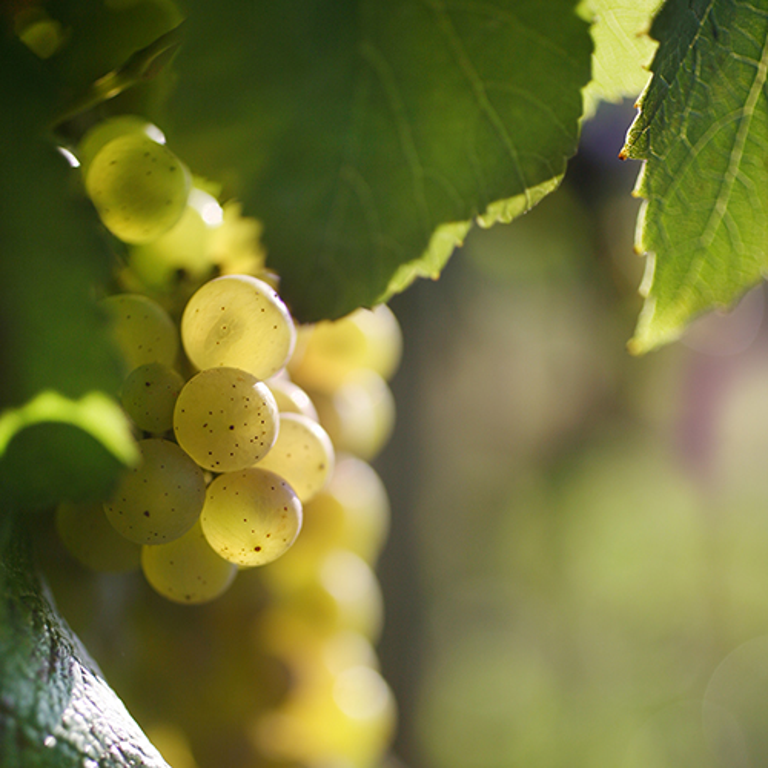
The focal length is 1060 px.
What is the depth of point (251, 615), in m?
0.179
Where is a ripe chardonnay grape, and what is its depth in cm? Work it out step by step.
Position in the image: (238, 326)
Endpoints: (185, 312), (294, 341)
Span in pixels = √((294 - 185)² + (341 - 312)²) = 113 px
Actual span ≈ 1.4 cm
Depth = focal length · actual span / span in pixels = 1060 · 1.4 / 113 = 13.1 cm
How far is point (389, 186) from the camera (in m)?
0.124
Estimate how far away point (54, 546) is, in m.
0.139
